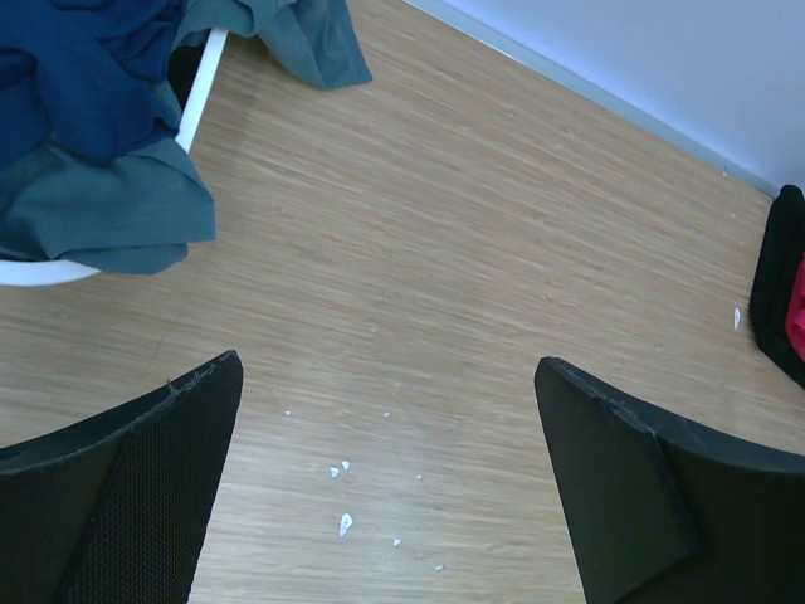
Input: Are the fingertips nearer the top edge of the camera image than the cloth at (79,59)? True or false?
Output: False
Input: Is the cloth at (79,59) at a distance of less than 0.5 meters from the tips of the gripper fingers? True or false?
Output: True
